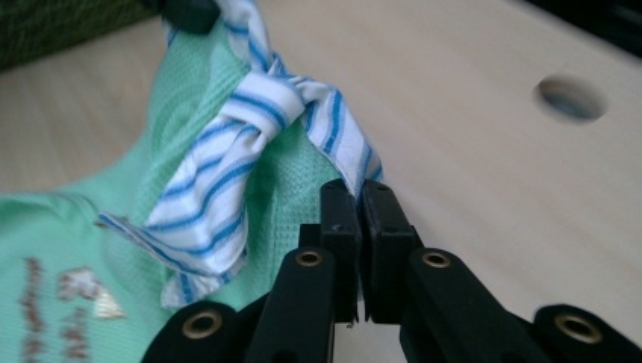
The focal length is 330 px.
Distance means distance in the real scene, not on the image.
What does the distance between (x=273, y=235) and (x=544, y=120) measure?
246mm

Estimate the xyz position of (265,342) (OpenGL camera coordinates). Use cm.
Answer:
(-0.8, -2.4, -4.9)

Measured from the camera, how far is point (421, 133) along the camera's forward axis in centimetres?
24.2

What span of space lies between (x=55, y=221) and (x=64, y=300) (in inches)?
2.06

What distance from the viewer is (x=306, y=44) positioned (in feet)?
0.971

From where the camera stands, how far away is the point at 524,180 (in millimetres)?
221

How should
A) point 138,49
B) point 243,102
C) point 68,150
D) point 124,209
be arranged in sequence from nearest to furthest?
1. point 243,102
2. point 124,209
3. point 68,150
4. point 138,49

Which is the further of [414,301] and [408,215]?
[408,215]

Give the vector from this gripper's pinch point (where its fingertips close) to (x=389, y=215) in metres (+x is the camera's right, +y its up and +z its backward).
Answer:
(0.008, -0.002, 0.035)

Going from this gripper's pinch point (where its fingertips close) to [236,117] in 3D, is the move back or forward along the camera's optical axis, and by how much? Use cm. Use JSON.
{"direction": "back", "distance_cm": 1.8}

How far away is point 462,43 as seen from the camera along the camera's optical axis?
302mm

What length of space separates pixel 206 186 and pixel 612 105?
1.050 feet

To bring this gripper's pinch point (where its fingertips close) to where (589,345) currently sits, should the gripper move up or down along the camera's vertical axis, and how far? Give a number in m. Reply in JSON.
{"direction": "down", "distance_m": 0.018}

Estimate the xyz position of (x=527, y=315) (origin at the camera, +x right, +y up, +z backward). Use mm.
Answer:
(111, -72, -175)

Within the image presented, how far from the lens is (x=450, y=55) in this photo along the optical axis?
29.2 centimetres

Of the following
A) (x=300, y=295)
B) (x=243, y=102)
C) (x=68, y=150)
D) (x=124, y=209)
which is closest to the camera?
(x=300, y=295)

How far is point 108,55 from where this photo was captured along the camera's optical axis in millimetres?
283

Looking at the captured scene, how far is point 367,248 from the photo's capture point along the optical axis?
0.250 ft

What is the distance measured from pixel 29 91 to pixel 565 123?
1.370 feet

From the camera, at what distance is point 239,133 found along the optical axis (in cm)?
9.4

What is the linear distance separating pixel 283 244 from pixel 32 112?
26.1 centimetres

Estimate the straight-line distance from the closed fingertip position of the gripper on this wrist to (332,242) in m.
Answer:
0.042

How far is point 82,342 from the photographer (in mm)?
166

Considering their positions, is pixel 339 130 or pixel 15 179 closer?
pixel 339 130

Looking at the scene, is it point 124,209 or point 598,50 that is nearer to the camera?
point 124,209

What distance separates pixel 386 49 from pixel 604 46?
0.204 metres

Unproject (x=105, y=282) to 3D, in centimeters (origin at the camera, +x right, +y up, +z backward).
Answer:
(-10.7, -5.0, -16.3)
